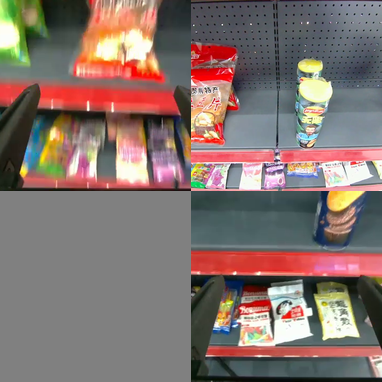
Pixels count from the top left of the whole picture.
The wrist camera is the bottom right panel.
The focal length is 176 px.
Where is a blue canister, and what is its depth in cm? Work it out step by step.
Position in the image: (338, 217)
Edges: (316, 215), (357, 221)
Size in pixels = √((357 - 316)² + (221 - 215)²) = 41 px
Physical size ≈ 6.1 cm
Distance from the camera = focal length · physical size / size in pixels = 176 · 6.1 / 41 = 26.2 cm
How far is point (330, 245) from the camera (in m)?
0.283
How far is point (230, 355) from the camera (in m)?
0.616
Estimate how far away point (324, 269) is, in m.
0.295
